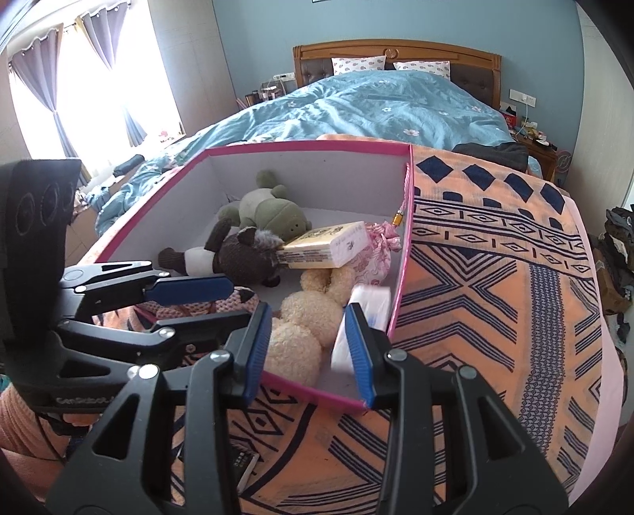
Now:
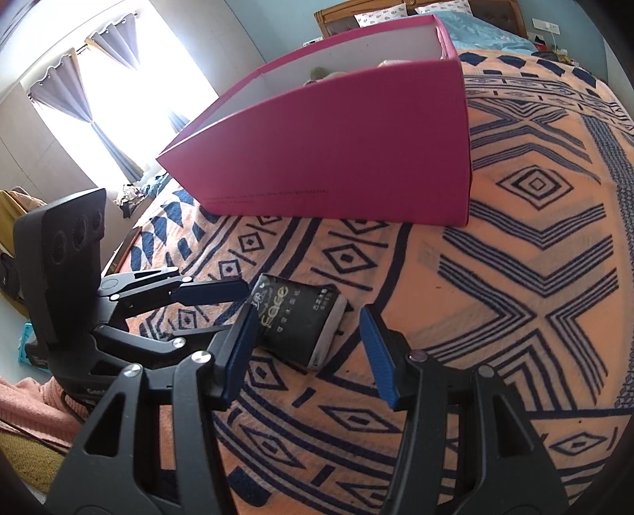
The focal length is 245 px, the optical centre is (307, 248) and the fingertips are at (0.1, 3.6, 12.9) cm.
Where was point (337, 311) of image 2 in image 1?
[252, 463]
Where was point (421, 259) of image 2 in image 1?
[317, 437]
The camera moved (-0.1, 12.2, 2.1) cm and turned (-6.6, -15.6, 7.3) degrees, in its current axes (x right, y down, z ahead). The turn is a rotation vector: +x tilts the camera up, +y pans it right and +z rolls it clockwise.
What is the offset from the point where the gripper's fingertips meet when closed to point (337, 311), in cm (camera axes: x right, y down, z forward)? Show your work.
Match in image 1: (252, 463)
Lens distortion: too large to triangulate
Estimated depth ≈ 13.3 cm
Right of the camera = (x - centre x) · depth / focal length = (337 - 307) · 13.3 / 245 = 1.6 cm
Down from the camera = (y - centre y) · depth / focal length = (311 - 248) · 13.3 / 245 = 3.4 cm
Offset = (right, down, depth) - fingertips = (1.6, 3.4, 13.3) - (0.1, 3.6, 12.9) = (1.5, -0.2, 0.4) cm
Between the fingers? yes
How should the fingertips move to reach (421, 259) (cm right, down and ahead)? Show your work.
Match in image 1: (317, 437)
Lens distortion: too large to triangulate
Estimated depth ≈ 13.7 cm
Right of the camera ≈ 6.9 cm
Down from the camera ≈ 0.7 cm
Offset = (right, down, depth) - fingertips = (6.9, 0.7, 13.7) - (0.1, 3.6, 12.9) = (6.8, -2.9, 0.8) cm
Between the fingers? no
